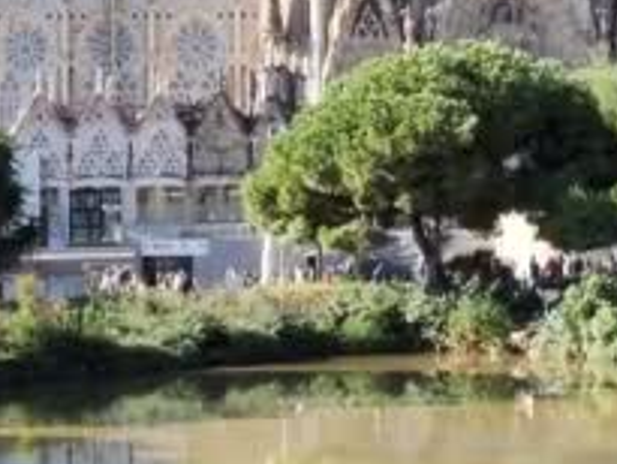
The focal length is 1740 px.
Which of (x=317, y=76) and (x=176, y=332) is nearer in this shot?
(x=176, y=332)

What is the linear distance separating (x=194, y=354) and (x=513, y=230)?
1639 centimetres

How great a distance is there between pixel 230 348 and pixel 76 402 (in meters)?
7.60

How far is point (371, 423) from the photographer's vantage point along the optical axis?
22626mm

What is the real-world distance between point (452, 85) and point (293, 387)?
9.49m

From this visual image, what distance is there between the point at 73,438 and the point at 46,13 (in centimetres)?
4932

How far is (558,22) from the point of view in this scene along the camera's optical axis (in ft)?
189

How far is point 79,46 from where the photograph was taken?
226ft

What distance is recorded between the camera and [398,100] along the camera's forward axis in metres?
35.0

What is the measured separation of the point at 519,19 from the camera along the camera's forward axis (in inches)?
2289

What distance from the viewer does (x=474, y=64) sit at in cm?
3668

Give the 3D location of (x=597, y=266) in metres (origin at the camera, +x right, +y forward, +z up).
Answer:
(6.38, 38.11, -0.77)

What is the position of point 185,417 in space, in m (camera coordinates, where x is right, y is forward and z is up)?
(-1.69, 24.21, -2.55)

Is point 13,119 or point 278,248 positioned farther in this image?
point 13,119

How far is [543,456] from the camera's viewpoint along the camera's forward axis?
18.7 metres

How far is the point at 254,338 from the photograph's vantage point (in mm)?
34623

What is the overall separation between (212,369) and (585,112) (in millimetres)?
9703

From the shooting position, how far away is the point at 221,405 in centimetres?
2574

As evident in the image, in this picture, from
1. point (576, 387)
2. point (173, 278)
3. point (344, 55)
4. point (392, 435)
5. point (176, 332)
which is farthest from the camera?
point (344, 55)

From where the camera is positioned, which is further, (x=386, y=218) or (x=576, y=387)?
(x=386, y=218)

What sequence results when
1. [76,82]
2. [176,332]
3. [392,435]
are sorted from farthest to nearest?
[76,82] > [176,332] > [392,435]

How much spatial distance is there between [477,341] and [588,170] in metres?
4.22

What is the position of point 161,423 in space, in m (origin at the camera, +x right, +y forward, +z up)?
(-1.96, 23.46, -2.55)
